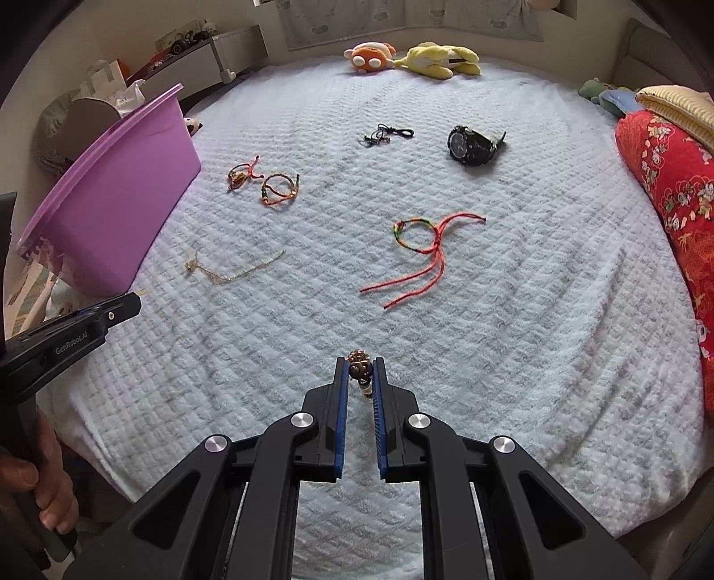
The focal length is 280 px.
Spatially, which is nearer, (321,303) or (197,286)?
(321,303)

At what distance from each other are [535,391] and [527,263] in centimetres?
13.1

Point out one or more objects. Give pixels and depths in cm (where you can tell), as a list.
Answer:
- red patterned cushion (674, 187)
- black watch (471, 142): 30.6 cm
- beaded bracelet (359, 363)

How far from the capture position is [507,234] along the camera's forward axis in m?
0.258

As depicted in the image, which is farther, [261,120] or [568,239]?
[261,120]

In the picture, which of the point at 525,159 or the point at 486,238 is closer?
the point at 486,238

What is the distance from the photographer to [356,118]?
1.367 ft

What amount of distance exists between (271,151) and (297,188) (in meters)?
0.144

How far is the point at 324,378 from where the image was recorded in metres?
0.213

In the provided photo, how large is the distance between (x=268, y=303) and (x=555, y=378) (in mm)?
265

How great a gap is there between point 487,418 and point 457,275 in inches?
5.14

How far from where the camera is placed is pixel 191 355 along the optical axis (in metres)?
0.234

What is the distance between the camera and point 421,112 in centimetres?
42.8

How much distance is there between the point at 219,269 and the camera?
279 mm

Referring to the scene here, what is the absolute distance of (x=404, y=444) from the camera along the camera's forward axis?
71 millimetres

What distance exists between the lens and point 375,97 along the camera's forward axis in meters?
0.463

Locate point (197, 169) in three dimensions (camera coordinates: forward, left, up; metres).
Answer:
(0.414, 0.308, 0.259)

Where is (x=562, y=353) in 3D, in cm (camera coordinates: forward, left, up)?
(18.9, -17.8, -4.3)
